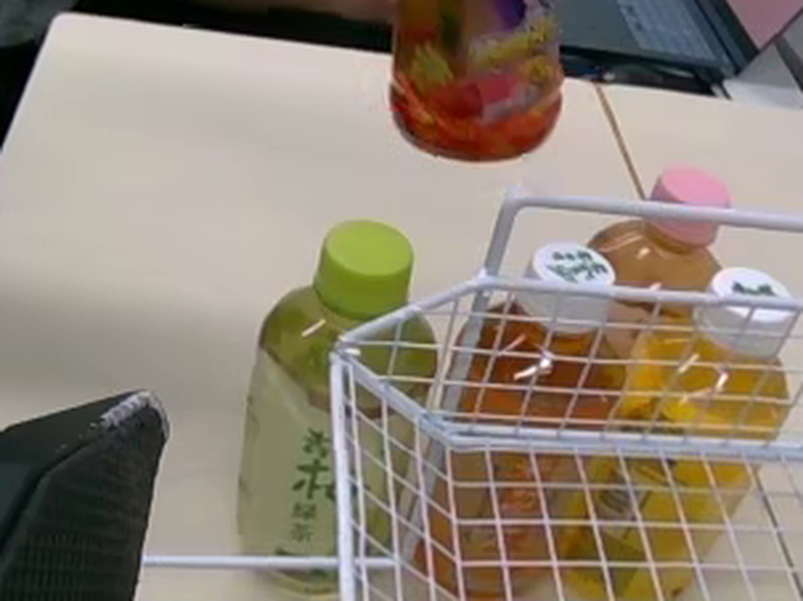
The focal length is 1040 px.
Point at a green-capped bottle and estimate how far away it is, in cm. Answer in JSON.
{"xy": [287, 488], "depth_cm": 37.3}
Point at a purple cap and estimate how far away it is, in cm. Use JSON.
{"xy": [693, 184], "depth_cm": 41.0}
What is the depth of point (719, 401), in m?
0.368
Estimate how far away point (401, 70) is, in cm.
33.6
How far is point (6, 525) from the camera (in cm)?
6.8
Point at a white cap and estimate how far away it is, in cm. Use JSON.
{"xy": [735, 334], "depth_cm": 35.9}
